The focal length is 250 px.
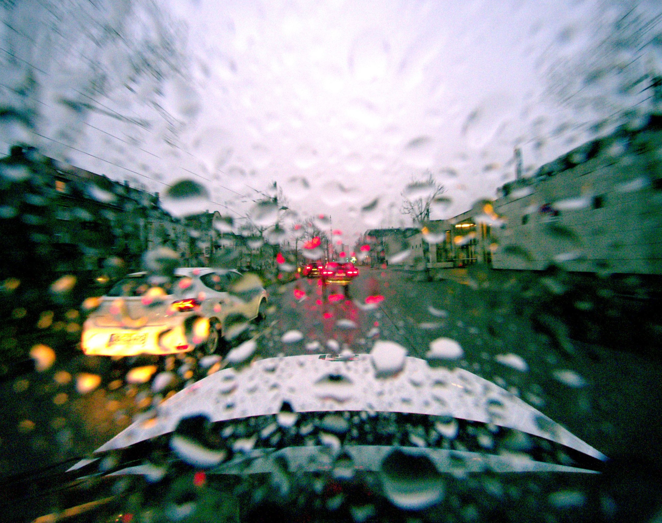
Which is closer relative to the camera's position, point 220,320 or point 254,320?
point 220,320

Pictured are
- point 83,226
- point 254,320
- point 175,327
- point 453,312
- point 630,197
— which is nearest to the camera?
point 175,327

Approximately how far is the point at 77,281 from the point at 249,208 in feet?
116

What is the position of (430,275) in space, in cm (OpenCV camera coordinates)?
(594, 95, 1549)

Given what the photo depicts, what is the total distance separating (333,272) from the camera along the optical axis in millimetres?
11541

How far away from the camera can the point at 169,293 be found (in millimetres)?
3408

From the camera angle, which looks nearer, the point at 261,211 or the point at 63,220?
the point at 261,211

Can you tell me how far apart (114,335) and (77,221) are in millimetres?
47075

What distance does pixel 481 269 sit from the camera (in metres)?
20.3

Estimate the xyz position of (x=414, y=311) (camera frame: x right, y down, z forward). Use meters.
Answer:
(2.25, 1.46, 7.04)

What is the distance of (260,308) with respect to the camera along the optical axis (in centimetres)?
621

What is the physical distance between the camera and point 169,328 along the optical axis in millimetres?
3241

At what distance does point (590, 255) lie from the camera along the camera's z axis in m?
12.3

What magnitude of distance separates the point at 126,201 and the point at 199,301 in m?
21.2

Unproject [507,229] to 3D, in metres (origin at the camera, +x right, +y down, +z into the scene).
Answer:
(12.79, -2.23, 18.45)

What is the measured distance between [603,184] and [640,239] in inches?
115

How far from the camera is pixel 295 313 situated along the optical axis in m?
7.51

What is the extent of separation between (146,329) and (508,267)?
2188cm

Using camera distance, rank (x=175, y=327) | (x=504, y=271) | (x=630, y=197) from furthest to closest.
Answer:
(x=504, y=271) → (x=630, y=197) → (x=175, y=327)

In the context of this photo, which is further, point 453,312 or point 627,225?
point 627,225

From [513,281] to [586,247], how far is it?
459 centimetres

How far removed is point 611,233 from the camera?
11.2 m

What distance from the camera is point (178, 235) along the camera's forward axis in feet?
185
